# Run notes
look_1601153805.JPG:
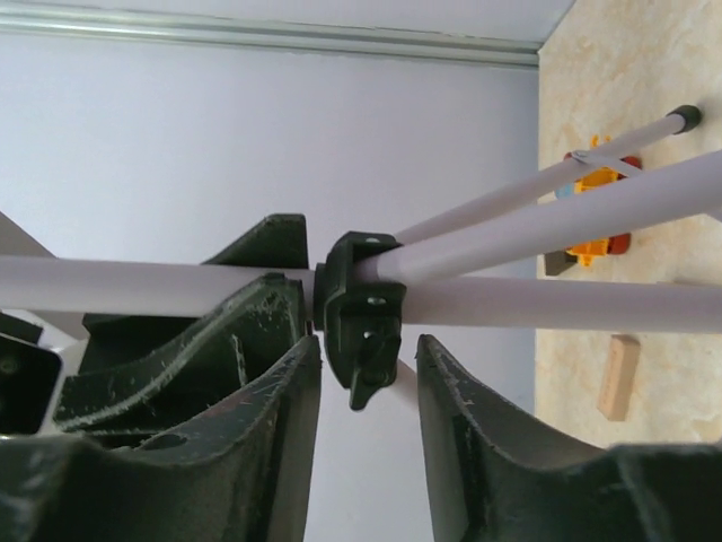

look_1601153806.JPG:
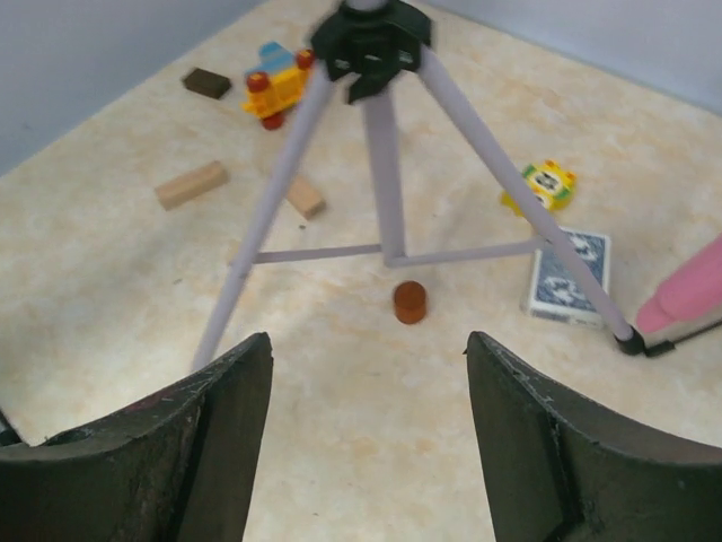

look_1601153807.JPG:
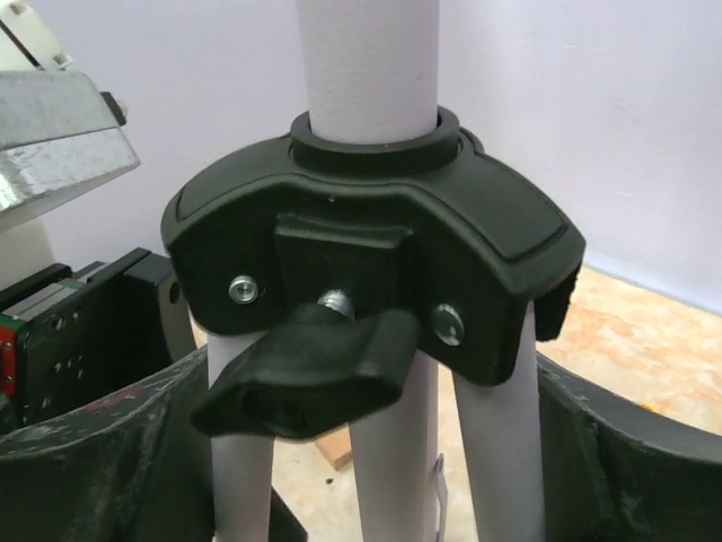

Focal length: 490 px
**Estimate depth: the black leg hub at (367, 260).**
7.3 centimeters

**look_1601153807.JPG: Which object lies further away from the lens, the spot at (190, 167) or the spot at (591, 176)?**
The spot at (190, 167)

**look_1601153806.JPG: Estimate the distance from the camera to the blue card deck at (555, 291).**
41.5 centimeters

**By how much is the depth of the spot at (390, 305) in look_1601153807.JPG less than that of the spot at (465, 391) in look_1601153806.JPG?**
32.2 centimeters

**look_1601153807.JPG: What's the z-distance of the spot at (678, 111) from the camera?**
47.6 centimeters

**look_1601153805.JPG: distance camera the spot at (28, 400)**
21.9 centimeters

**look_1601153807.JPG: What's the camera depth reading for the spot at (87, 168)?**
10.8 centimeters

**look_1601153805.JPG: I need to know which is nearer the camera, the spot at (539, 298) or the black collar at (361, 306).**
The black collar at (361, 306)

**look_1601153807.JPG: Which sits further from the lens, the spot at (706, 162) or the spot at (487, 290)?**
The spot at (706, 162)

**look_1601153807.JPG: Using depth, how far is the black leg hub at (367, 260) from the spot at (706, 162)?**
54.7 centimeters

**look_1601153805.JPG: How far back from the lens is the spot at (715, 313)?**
17.4 centimeters

